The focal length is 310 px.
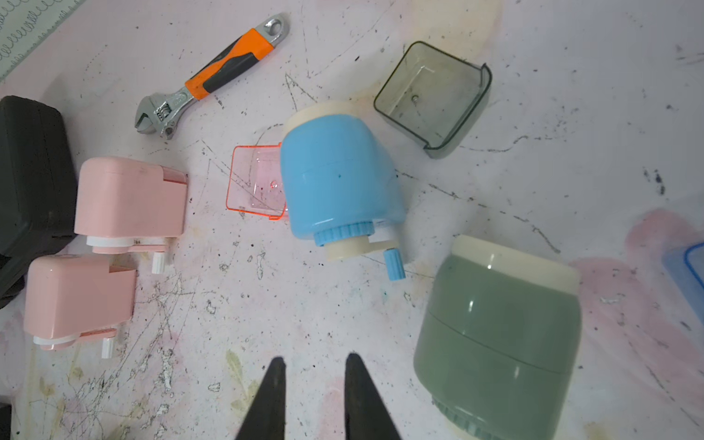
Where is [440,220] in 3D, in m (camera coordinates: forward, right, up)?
(0.224, 0.058, 0.001)

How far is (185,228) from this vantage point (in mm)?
298

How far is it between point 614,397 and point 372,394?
179 mm

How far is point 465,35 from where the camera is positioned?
0.733ft

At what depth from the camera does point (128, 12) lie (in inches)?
13.82

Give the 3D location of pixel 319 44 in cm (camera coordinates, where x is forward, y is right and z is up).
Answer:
(26.0, -2.9, 14.2)

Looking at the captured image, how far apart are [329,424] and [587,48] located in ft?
0.94

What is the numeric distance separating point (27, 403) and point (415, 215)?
53.9 cm

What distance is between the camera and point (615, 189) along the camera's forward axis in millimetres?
195

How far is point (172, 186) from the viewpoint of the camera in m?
0.28

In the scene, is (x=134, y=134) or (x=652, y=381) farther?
(x=134, y=134)

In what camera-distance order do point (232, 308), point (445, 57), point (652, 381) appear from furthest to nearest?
point (232, 308)
point (445, 57)
point (652, 381)

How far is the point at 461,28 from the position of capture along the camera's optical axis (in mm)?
224

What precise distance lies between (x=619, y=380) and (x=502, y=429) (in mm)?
103

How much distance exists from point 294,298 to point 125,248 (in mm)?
156

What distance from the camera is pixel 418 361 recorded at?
0.15 m

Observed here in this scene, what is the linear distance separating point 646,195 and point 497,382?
0.14 metres

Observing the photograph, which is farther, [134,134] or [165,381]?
[134,134]

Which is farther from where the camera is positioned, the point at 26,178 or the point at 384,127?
the point at 26,178

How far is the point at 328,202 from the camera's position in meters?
0.16

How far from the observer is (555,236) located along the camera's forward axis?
20.3 centimetres

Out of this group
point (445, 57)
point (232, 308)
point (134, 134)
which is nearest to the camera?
point (445, 57)

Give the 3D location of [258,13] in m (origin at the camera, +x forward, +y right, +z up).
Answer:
(0.283, -0.092, 0.189)
